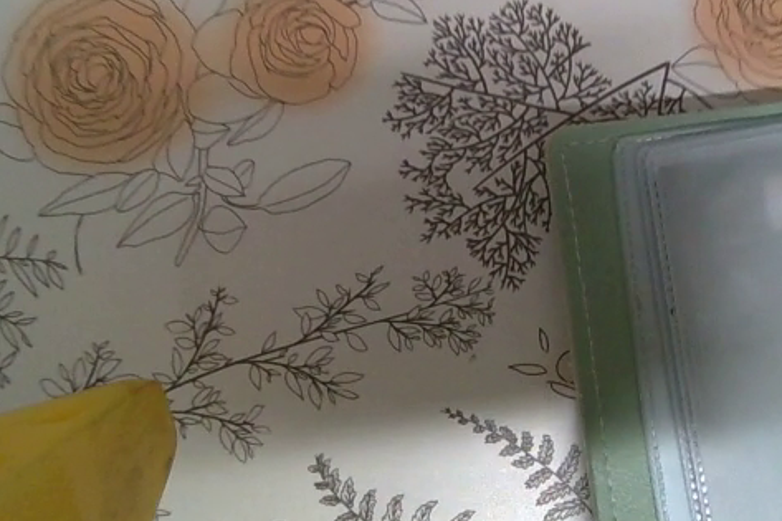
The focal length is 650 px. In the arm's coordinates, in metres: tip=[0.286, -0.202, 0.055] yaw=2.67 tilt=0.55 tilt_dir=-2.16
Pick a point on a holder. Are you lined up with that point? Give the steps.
Holder: pixel (597, 320)
Where the gripper would land: (476, 352)
Error right in the picture: about 0.025 m
Error up in the picture: about 0.006 m
Picture right, in the arm's axes = (cos(yaw), sin(yaw)) = (cos(2.67), sin(2.67)) = (-0.891, 0.454)
Picture up, in the arm's axes = (-sin(yaw), cos(yaw)) = (-0.454, -0.891)
Move = error right * picture right + error up * picture up = 0.025 * (-0.891, 0.454) + 0.006 * (-0.454, -0.891) = (-0.025, 0.006) m
New position = tip + move = (0.286, -0.202) + (-0.025, 0.006) = (0.261, -0.196) m
Distance to move = sqrt((-0.025)^2 + 0.006^2) = 0.026 m
Lined up (within 0.02 m)? 0.026 >= 0.02, so no
